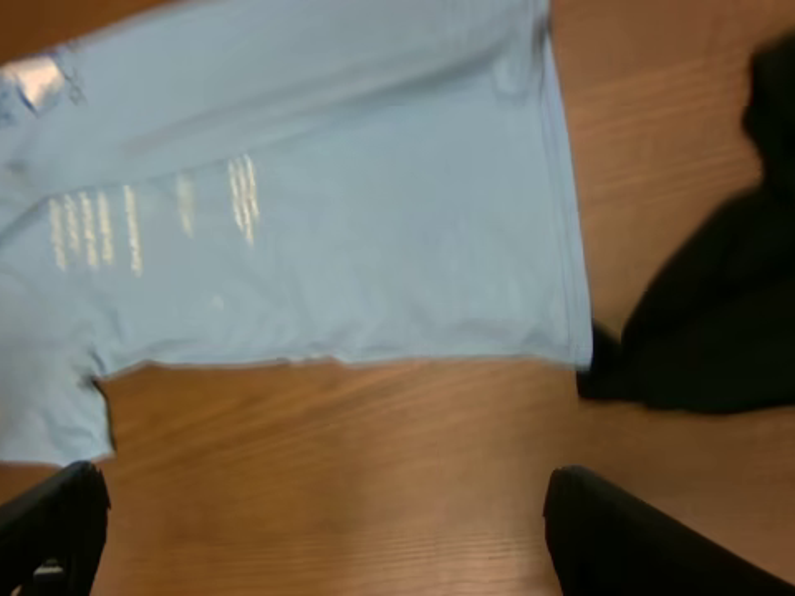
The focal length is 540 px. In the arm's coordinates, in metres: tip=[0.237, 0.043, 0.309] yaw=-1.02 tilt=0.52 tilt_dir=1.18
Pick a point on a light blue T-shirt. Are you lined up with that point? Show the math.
Light blue T-shirt: at (250, 182)
Spot straight below the gripper: (465, 337)
Gap right in the image ≈ -0.182 m
Gap up in the image ≈ 0.126 m
Image right, in the arm's axes = (cos(yaw), sin(yaw)) = (cos(-1.02), sin(-1.02)) = (0.523, -0.852)
Image up, in the arm's axes = (-sin(yaw), cos(yaw)) = (0.852, 0.523)
Move = gap right × image right + gap up × image up = -0.182 × (0.523, -0.852) + 0.126 × (0.852, 0.523) = (0.012, 0.221) m
New position = tip + move = (0.237, 0.043) + (0.012, 0.221) = (0.249, 0.264) m
Distance to move = √(0.012² + 0.221²) = 0.221 m
Lined up (within 0.02 m)? 0.221 ≥ 0.02, so no
